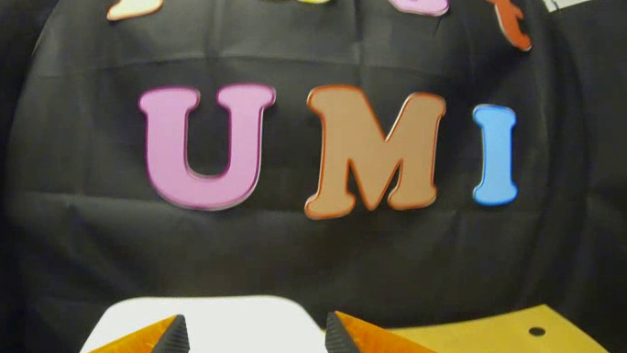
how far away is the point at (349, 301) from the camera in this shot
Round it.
64 centimetres.
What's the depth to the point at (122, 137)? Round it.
53 centimetres.
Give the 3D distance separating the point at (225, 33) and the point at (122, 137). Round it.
35 centimetres.
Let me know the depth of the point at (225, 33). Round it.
54 centimetres.
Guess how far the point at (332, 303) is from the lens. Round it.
64 centimetres.
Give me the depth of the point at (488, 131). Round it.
62 centimetres.
